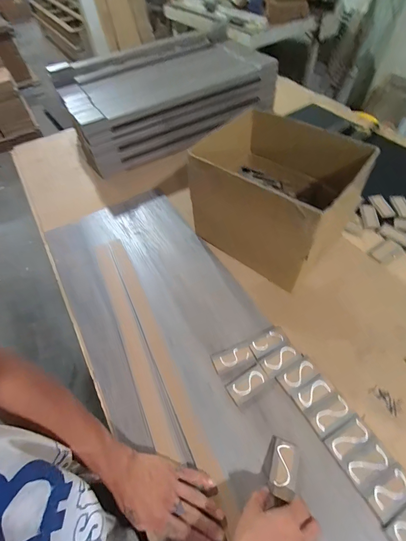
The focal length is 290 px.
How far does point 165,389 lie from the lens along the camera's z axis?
68.8 cm

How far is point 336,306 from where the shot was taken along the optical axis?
2.157ft

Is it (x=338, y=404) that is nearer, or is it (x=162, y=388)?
(x=338, y=404)

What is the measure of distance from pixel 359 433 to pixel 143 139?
95.6cm

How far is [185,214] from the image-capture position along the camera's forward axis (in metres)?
0.88

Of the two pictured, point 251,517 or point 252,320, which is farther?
point 252,320

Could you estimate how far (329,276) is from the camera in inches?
27.01

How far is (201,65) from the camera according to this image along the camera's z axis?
3.146 feet

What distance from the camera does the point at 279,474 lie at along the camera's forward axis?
1.470 ft

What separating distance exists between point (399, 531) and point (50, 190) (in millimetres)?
1315

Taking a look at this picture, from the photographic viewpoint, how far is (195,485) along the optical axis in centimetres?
43.8

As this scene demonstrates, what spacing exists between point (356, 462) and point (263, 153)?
0.69 meters

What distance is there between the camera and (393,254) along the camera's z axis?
720 millimetres

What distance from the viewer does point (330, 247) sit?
717 millimetres

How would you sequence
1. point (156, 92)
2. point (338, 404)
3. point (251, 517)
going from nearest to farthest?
point (251, 517) → point (338, 404) → point (156, 92)

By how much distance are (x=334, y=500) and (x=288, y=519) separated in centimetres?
12.1

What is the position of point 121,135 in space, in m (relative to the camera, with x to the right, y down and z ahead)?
(-0.255, -0.421, 0.888)

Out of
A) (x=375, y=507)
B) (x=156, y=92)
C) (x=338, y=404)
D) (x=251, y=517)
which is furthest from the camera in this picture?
(x=156, y=92)

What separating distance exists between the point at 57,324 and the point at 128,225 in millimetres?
1150

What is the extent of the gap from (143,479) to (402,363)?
514 mm

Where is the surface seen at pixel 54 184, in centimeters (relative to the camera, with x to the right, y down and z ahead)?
(-57.7, -33.2, 110.5)

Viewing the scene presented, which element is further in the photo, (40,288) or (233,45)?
(40,288)

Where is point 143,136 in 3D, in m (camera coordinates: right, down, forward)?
(-0.193, -0.435, 0.928)
